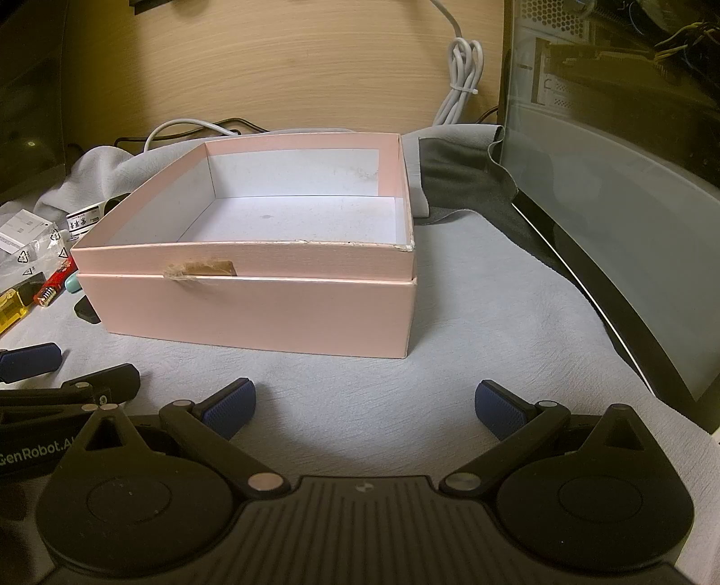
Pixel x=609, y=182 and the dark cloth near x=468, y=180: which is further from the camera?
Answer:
The dark cloth near x=468, y=180.
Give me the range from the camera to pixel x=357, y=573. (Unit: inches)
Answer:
About 1.4 in.
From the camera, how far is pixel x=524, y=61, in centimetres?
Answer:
About 27.4 cm.
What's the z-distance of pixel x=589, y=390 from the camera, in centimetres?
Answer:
About 13.6 cm.
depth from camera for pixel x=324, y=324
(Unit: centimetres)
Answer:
About 16.5 cm.
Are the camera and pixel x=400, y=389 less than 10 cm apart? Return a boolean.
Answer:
False
